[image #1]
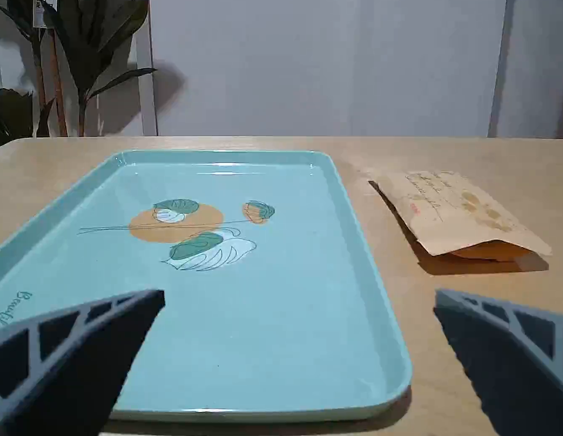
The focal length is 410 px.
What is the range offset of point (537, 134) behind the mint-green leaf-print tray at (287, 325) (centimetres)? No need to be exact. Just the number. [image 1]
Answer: 151
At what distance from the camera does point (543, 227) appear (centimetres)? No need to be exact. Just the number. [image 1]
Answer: 32
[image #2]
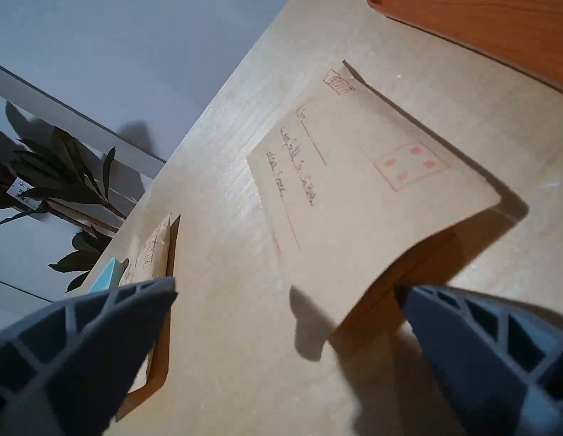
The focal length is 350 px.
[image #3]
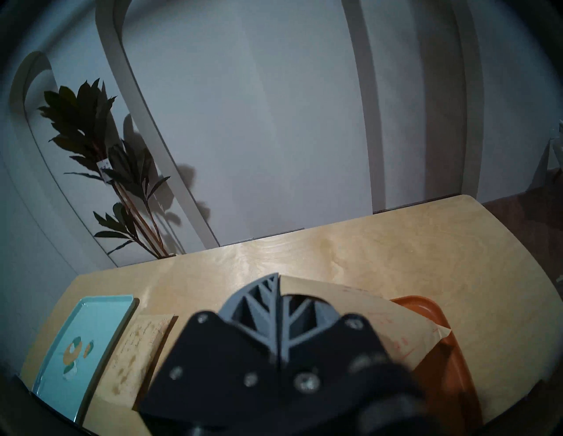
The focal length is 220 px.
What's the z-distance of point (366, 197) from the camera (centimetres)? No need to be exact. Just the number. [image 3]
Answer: 144
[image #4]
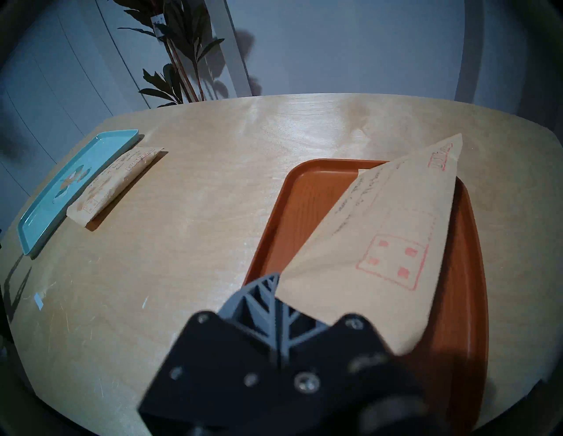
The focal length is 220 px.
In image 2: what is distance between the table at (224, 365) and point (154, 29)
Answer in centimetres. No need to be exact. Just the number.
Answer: 147
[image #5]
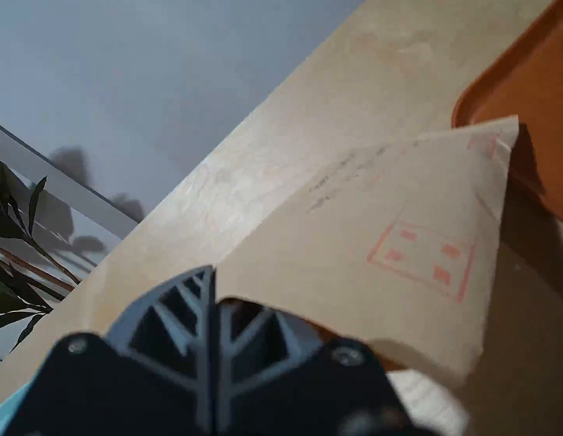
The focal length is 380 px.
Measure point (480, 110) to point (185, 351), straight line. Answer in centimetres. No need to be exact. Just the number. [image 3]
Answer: 182
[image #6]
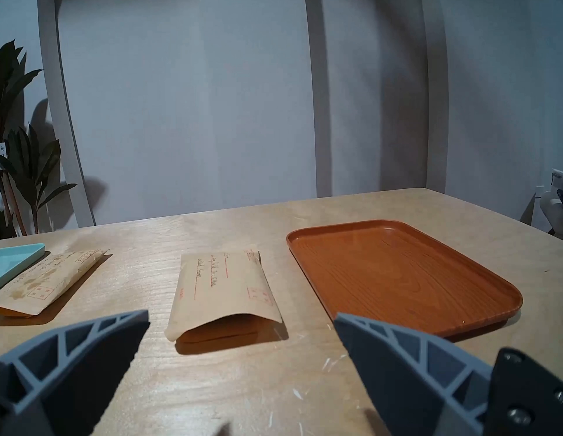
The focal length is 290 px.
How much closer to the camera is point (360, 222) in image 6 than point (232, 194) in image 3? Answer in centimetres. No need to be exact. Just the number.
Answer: 122
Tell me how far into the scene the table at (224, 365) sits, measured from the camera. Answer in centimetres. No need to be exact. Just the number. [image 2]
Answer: 19
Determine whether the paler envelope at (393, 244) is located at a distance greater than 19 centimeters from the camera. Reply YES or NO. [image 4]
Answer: NO
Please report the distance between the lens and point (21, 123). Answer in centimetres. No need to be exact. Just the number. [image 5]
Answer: 129
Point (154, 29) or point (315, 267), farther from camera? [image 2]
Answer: point (154, 29)
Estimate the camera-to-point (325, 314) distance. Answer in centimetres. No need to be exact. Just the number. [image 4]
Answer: 8
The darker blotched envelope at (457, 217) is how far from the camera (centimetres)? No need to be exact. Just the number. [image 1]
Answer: 28
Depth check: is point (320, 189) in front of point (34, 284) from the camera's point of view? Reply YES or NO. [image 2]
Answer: YES
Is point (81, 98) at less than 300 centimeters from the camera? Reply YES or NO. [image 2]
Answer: YES
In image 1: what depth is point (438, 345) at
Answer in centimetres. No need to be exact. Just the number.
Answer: 20
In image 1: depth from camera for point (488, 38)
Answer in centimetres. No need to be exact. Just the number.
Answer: 137
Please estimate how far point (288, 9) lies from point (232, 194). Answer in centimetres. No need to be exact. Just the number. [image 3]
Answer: 121
